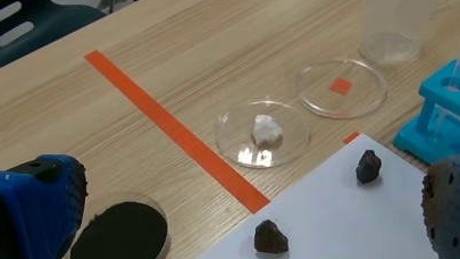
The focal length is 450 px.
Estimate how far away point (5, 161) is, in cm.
45.3
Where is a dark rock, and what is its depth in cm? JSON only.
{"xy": [270, 241], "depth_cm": 34.3}
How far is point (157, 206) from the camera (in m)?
0.39
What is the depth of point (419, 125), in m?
0.39
